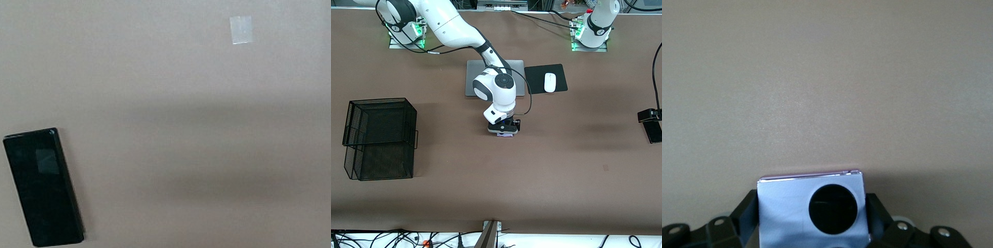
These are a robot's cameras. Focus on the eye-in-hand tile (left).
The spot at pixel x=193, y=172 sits 50 centimetres from the camera.
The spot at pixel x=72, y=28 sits 49 centimetres from the camera.
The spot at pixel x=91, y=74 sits 50 centimetres from the camera.
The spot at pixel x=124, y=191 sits 52 centimetres from the camera.
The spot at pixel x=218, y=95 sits 47 centimetres from the camera.
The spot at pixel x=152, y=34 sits 47 centimetres from the camera.
